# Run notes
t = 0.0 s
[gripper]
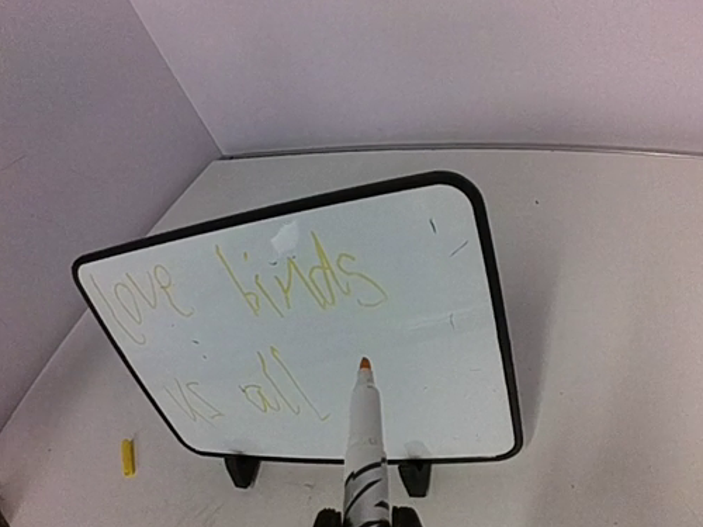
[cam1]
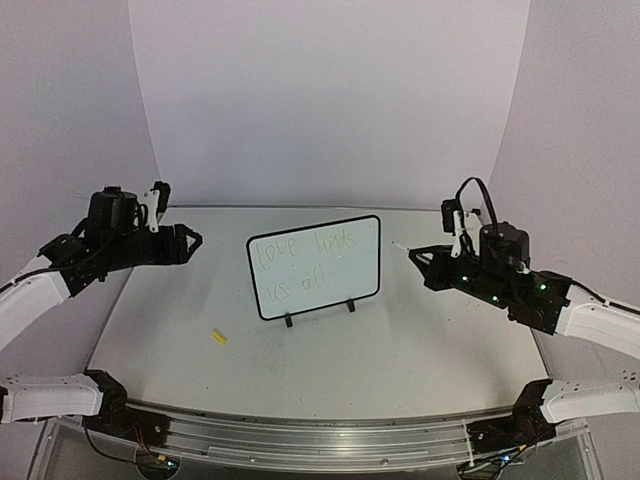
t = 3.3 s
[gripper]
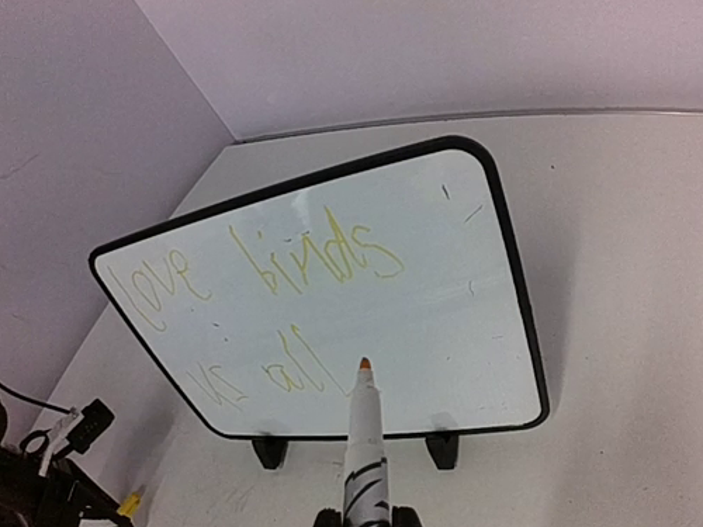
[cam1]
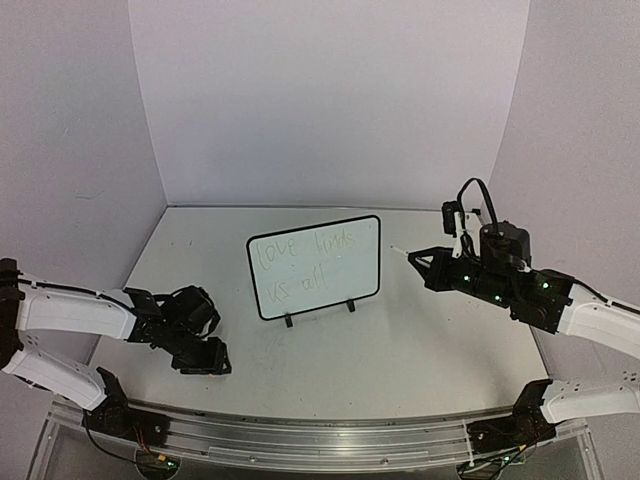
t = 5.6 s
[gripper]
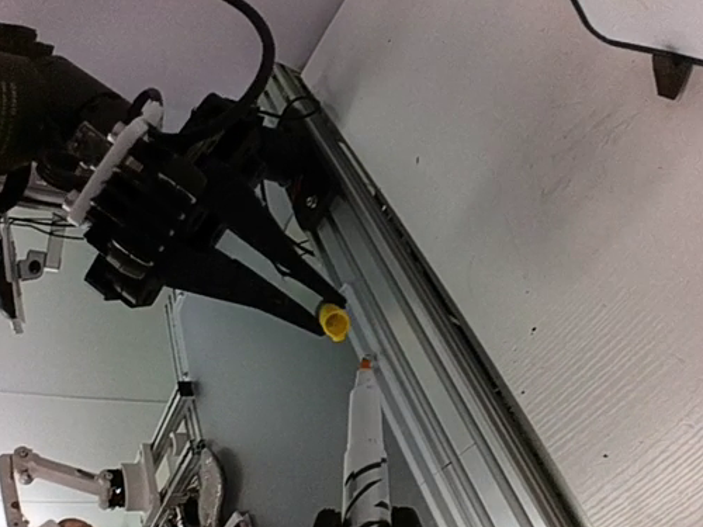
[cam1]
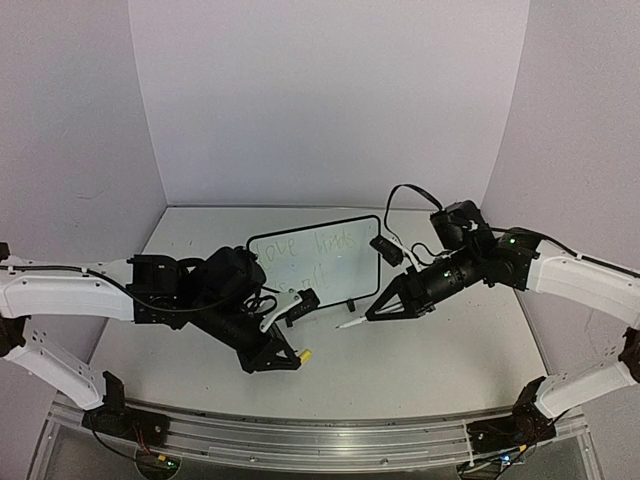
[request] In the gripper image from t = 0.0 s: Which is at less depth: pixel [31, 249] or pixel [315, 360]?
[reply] Pixel [315, 360]
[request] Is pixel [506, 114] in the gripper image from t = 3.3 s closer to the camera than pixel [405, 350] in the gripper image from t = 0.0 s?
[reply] No
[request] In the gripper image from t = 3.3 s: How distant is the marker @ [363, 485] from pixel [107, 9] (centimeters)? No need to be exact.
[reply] 90 centimetres
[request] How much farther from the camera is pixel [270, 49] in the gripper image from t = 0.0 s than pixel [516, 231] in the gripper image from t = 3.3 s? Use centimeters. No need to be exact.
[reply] 25 centimetres
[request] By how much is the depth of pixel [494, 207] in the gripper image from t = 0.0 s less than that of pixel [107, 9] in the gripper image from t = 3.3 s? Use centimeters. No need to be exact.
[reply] 19 centimetres
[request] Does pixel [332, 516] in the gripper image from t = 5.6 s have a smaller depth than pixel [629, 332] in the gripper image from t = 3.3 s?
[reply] Yes
